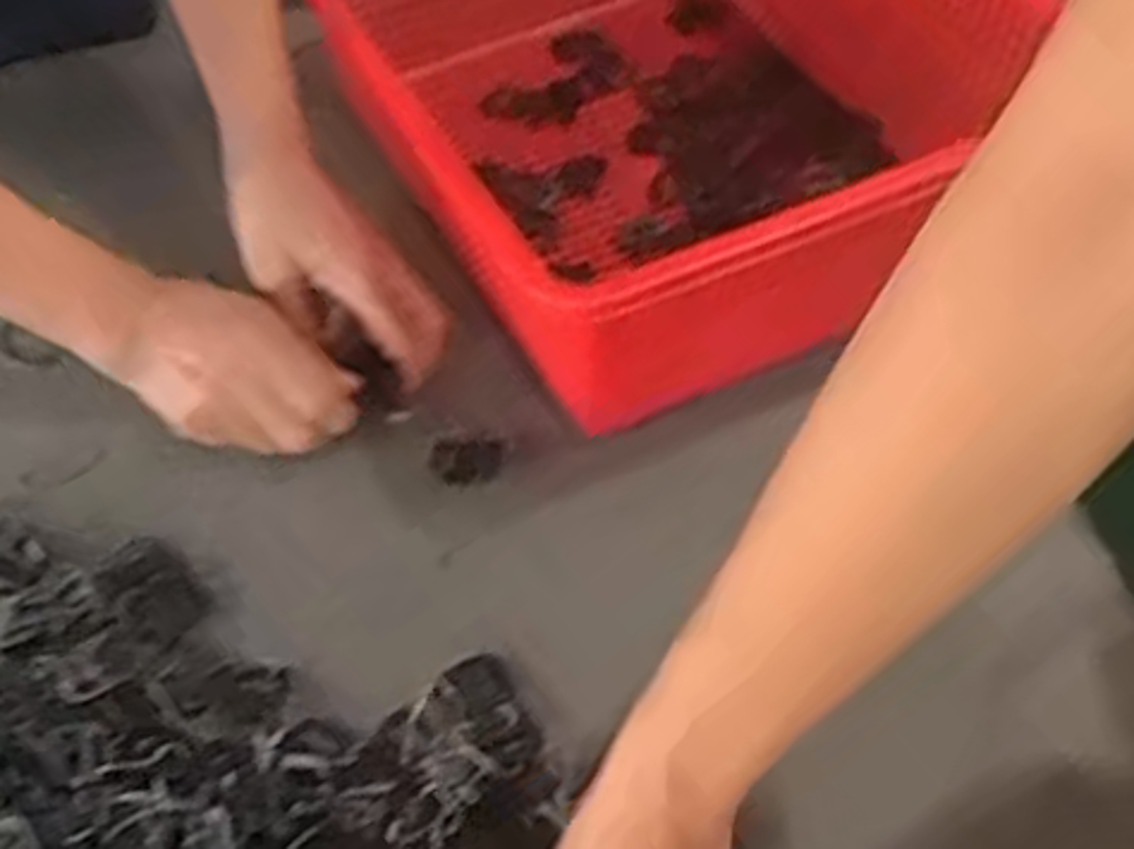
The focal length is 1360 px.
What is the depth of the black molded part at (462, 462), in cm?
65.1
